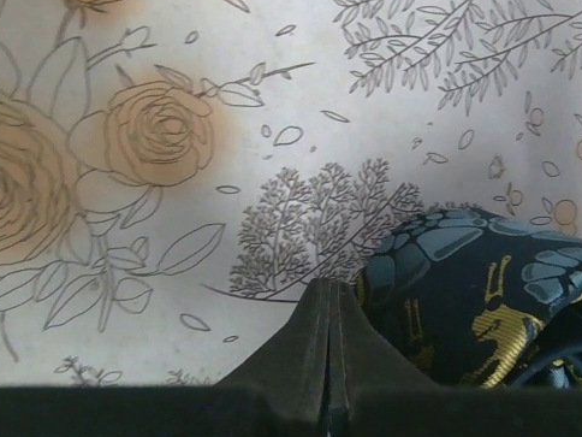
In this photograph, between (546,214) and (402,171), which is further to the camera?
(546,214)

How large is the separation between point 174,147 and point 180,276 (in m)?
0.03

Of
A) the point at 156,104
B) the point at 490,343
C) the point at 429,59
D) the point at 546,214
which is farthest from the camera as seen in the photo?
the point at 546,214

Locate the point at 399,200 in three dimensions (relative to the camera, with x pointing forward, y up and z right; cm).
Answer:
(15.7, 0.6, 3.4)

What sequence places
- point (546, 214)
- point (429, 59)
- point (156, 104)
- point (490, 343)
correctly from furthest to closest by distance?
point (546, 214) > point (429, 59) > point (156, 104) > point (490, 343)

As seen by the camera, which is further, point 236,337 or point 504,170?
point 504,170

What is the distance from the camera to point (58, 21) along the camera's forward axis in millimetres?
123

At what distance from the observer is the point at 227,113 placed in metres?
0.14

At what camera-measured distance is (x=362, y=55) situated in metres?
0.15

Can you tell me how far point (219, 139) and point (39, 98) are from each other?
0.138 ft

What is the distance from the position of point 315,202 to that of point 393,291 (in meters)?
0.03

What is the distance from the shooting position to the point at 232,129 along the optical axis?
139mm

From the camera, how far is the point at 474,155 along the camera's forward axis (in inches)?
6.43

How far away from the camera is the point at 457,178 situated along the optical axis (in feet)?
0.53

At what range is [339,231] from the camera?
0.15 metres

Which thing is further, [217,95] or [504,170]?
[504,170]

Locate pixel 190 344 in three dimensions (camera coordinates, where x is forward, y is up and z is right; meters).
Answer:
(0.143, -0.034, -0.027)

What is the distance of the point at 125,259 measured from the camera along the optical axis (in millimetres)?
135

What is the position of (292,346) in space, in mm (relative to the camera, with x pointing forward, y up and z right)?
(96, -24, 1)

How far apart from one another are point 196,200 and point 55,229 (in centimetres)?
3.4

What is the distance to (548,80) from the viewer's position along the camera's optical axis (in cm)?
16.9

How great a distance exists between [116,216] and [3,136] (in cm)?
3.0

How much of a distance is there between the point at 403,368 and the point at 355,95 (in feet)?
0.29
